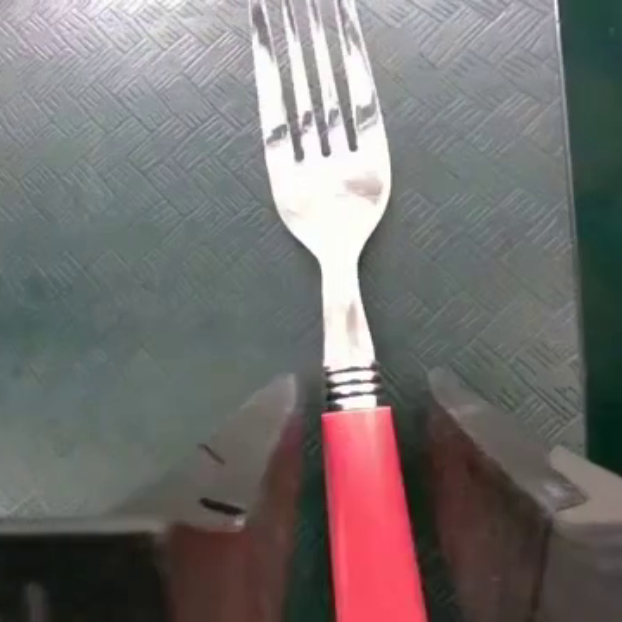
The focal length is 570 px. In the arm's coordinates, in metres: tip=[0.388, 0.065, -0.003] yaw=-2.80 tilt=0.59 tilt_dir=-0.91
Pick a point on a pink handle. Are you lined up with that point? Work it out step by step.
Pink handle: pixel (368, 501)
Where the gripper would land: (372, 407)
Error right in the image: about 0.000 m
Error up in the image: about -0.017 m
Image right, in the arm's axes = (cos(yaw), sin(yaw)) = (cos(-2.80), sin(-2.80)) = (-0.942, -0.335)
Image up, in the arm's axes = (-sin(yaw), cos(yaw)) = (0.335, -0.942)
Move = error right * image right + error up * image up = 0.000 * (-0.942, -0.335) + (-0.017) * (0.335, -0.942) = (-0.006, 0.016) m
Goal = tip + move = (0.388, 0.065) + (-0.006, 0.016) = (0.382, 0.081) m
Length of the move = sqrt((-0.006)^2 + 0.016^2) = 0.017 m
Lined up (within 0.02 m)? 0.017 < 0.02, so yes
